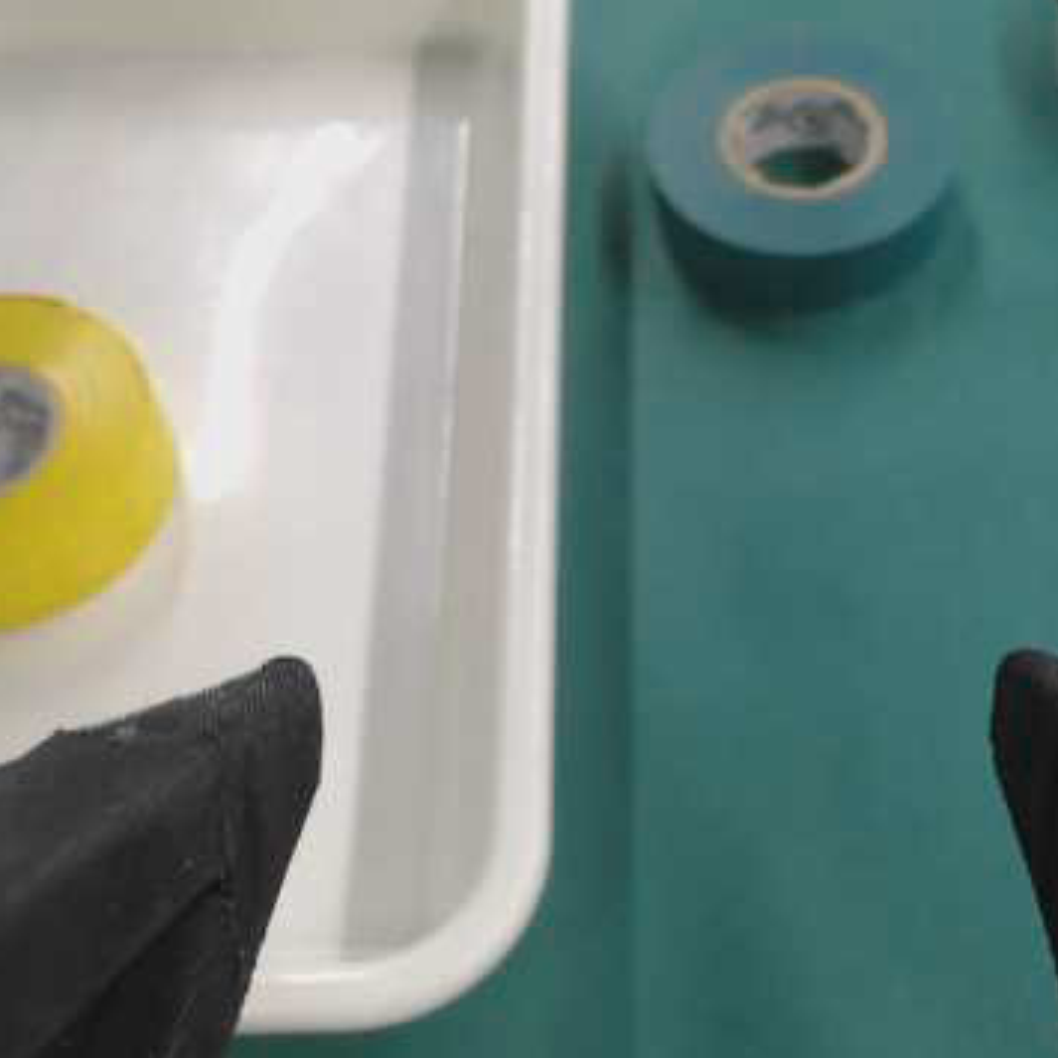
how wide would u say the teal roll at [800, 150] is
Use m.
0.069 m
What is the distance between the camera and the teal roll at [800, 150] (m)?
0.447 m
